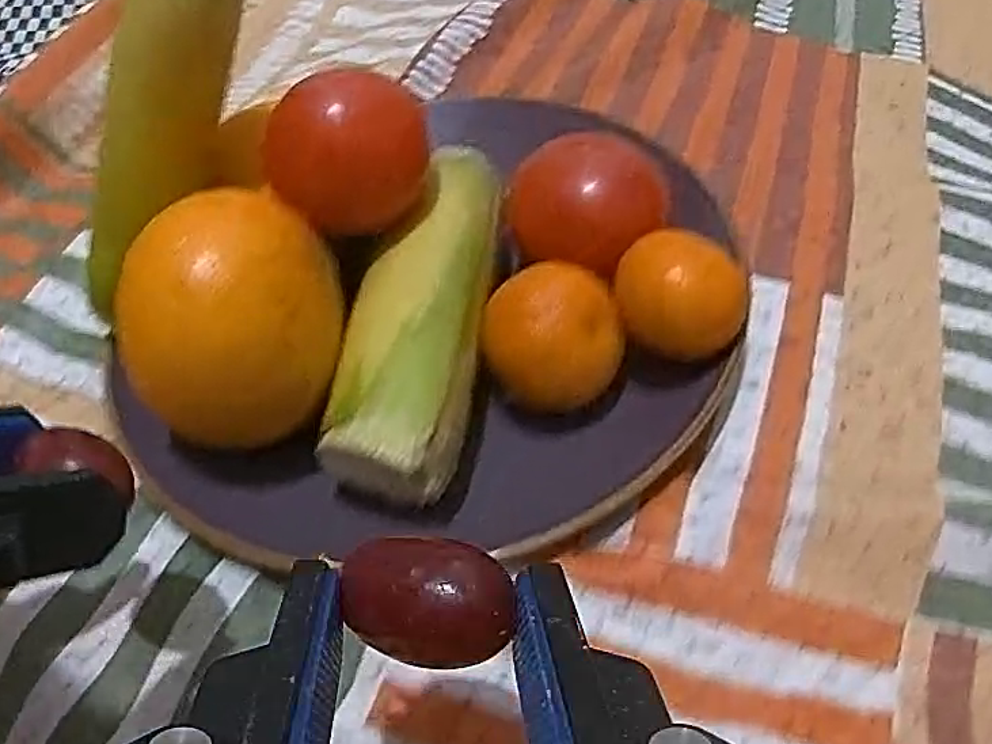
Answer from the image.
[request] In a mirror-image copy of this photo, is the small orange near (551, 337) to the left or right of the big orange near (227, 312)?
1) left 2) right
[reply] 1) left
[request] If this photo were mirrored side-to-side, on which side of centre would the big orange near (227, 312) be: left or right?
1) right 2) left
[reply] 1) right
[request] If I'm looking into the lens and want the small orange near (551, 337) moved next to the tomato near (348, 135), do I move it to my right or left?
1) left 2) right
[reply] 2) right
